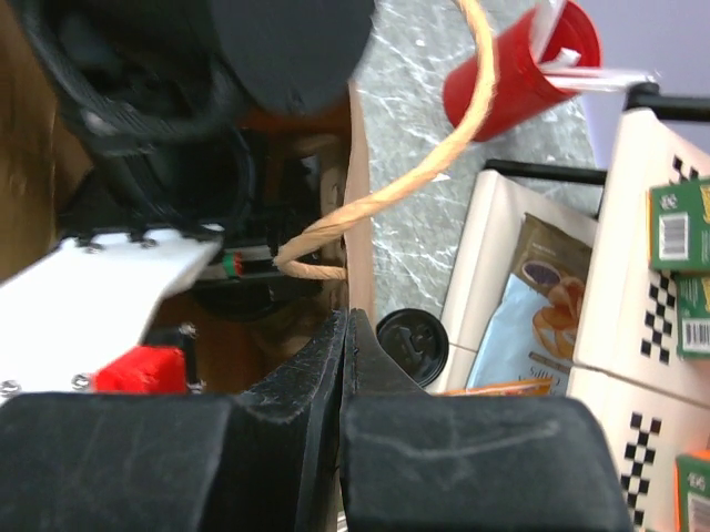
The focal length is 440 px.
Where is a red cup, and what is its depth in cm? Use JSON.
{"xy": [526, 94], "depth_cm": 46.7}
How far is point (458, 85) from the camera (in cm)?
54.4
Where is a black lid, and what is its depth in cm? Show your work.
Pixel: (413, 337)
Opposite edges: (389, 313), (443, 367)
Apparent span = sqrt((443 - 389)**2 + (367 - 313)**2) = 76 px
True span ~ 9.0 cm
Depth = focal length * true span / apparent span = 440 * 9.0 / 76 = 52.1 cm
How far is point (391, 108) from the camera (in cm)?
54.1
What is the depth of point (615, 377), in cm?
34.9
